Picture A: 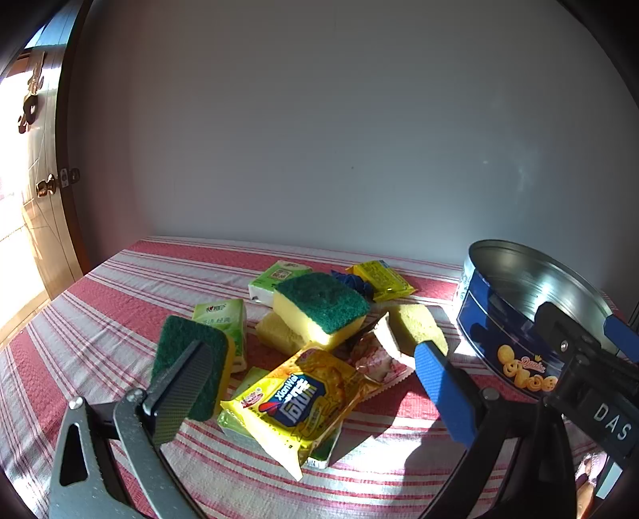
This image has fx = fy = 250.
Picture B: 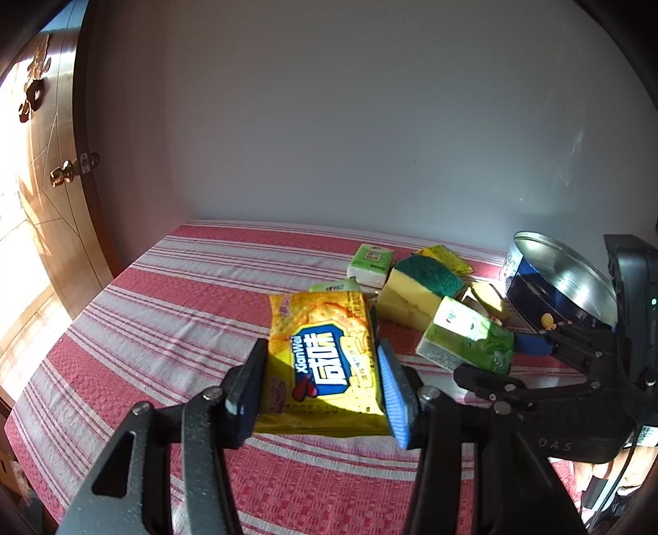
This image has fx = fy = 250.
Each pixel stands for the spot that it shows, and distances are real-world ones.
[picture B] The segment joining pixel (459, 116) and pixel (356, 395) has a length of 18.1in.
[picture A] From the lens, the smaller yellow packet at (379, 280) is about 12.7in away.
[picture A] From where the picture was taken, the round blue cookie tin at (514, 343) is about 6.8in away.
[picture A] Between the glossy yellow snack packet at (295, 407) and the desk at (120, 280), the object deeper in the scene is the desk.
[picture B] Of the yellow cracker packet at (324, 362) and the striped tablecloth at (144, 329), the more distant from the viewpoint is the striped tablecloth.
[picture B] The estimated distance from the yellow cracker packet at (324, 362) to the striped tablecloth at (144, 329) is 11.1in.
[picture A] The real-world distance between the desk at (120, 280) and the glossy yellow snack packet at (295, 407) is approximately 16.4in.
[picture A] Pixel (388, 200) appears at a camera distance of 15.5in.
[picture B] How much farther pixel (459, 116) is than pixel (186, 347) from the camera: 3.0in.
